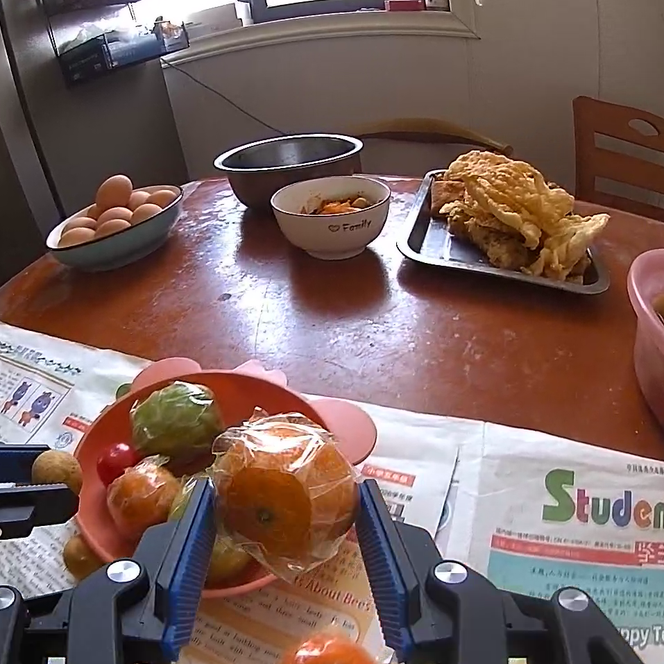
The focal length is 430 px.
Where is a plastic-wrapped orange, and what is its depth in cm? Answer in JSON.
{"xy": [284, 481], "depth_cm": 10.0}
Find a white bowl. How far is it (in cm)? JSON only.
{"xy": [331, 237], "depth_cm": 35.8}
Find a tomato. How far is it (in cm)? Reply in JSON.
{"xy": [118, 456], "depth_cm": 21.9}
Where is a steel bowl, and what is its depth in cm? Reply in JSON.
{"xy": [304, 150], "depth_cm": 52.9}
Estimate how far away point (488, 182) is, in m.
0.330
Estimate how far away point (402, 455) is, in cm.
22.8
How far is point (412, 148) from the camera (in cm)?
101.4
